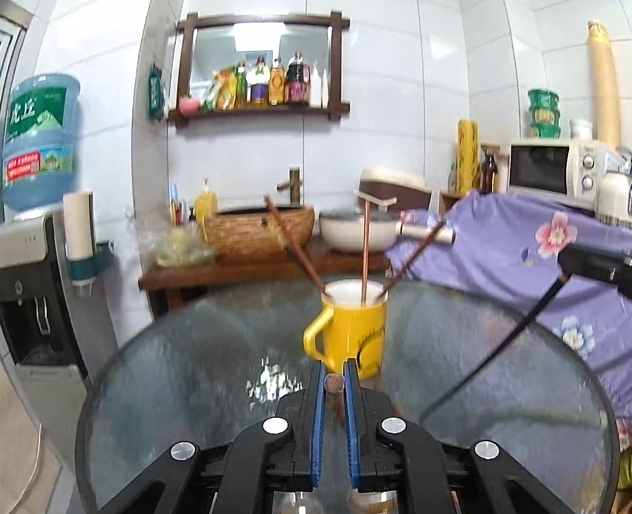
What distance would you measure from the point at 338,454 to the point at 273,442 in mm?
229

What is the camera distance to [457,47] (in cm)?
125.4

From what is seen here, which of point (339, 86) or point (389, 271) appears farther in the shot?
point (339, 86)

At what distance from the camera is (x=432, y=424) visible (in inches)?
10.76

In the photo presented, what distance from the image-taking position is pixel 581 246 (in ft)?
0.420

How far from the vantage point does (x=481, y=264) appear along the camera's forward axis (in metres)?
0.843

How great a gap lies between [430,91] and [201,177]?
1186 millimetres

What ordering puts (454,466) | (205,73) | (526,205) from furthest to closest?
(205,73) > (526,205) > (454,466)

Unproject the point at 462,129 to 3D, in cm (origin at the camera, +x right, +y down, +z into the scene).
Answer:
(67.0, -62.0, 120.8)

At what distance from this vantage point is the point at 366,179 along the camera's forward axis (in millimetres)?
1195

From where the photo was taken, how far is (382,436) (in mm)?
70

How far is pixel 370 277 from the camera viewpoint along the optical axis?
0.772 m

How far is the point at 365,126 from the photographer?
130.0cm

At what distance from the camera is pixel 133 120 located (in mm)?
754

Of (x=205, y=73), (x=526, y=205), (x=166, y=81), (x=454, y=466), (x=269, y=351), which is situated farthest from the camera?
(x=205, y=73)

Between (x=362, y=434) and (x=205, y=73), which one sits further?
(x=205, y=73)

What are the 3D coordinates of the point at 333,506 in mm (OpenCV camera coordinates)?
(11, 205, 186)

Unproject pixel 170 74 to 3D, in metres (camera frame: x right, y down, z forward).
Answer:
(-0.653, -0.827, 1.047)

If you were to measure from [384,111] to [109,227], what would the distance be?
1.242m

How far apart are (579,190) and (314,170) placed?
3.535 feet

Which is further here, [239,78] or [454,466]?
[239,78]

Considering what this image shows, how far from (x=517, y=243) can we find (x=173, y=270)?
3.780 feet

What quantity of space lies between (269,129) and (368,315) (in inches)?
43.78
